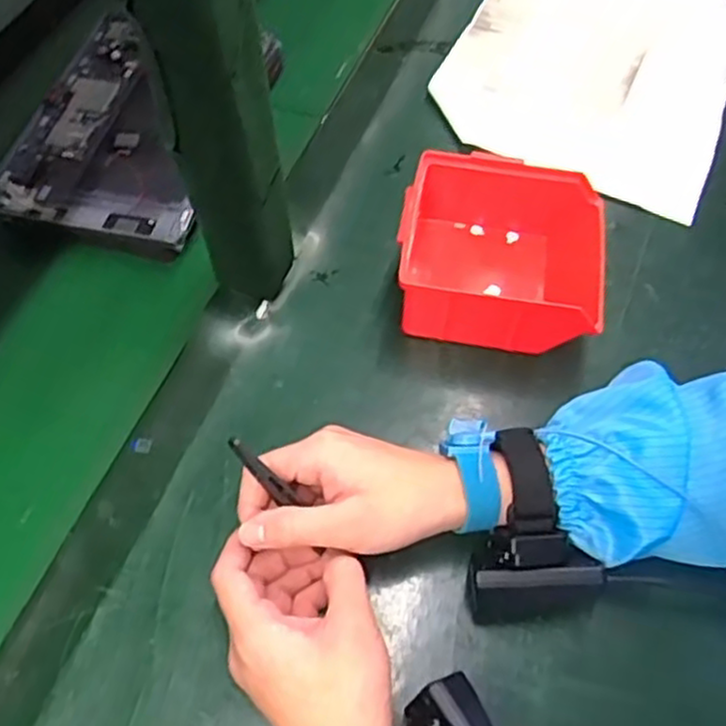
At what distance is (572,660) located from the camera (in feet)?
1.316

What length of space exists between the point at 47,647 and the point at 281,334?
237 mm

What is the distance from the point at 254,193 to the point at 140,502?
7.88 inches

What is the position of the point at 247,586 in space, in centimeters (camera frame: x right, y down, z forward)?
(-5.9, 11.3, 36.8)

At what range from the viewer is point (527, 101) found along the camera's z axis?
2.252 feet

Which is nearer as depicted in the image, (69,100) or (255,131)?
(255,131)

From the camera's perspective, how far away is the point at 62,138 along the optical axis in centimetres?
58.1

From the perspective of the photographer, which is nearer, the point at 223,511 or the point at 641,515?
the point at 641,515

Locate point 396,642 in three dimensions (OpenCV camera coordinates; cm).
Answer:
(1.9, 15.6, 40.4)

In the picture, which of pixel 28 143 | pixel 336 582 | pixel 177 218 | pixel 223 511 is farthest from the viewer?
pixel 28 143

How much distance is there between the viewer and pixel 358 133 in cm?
61.7

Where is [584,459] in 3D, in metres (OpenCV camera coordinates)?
(0.121, 0.053, 0.395)

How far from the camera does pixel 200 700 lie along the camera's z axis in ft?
1.276

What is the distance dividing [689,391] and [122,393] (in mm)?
366

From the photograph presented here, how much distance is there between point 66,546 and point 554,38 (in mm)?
658

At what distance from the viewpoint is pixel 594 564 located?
1.298ft

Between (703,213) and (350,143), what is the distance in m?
0.295

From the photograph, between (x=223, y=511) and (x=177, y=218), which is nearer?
(x=223, y=511)

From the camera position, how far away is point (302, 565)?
40.7 centimetres

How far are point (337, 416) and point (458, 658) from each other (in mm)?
165

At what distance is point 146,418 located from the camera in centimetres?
47.5

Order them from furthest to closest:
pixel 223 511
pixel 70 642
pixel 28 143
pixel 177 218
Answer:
pixel 28 143
pixel 177 218
pixel 223 511
pixel 70 642

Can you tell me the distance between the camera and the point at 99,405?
0.504 metres
